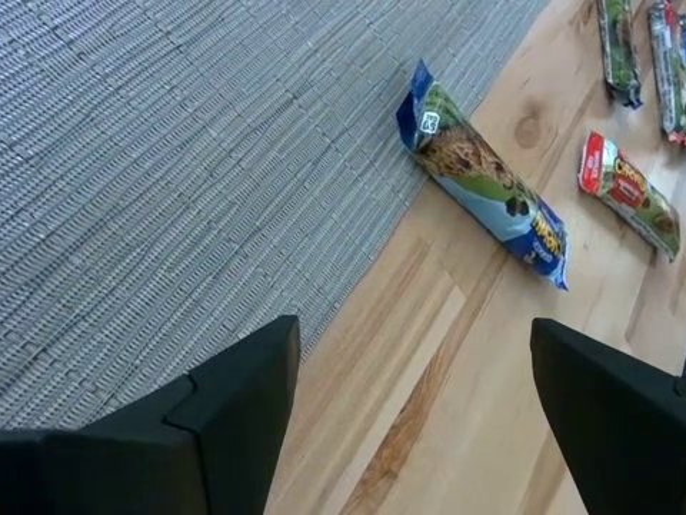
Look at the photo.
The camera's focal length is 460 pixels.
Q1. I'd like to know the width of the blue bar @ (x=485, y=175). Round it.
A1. 1in.

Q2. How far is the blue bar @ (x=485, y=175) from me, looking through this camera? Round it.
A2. 8in.

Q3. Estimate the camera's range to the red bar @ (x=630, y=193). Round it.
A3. 12in.

